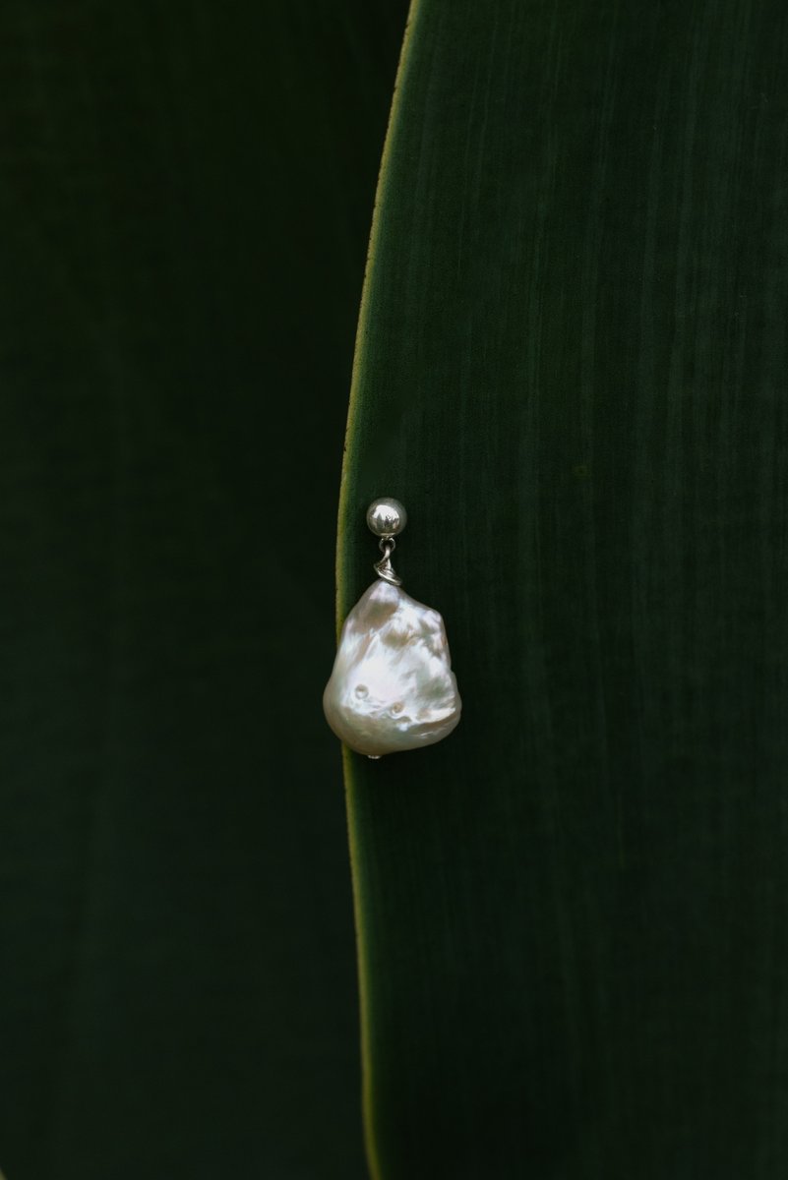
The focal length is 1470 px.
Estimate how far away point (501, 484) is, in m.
0.18
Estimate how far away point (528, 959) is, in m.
0.19
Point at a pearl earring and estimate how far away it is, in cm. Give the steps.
Location: (392, 660)
Endpoints: (387, 497), (392, 751)
Apparent size = sqrt((392 - 387)**2 + (751 - 497)**2) = 254 px
Real size ~ 3.1 cm
Distance from the camera = focal length * real size / apparent size = 1470 * 3.1 / 254 = 17.9 cm
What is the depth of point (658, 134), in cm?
16.8
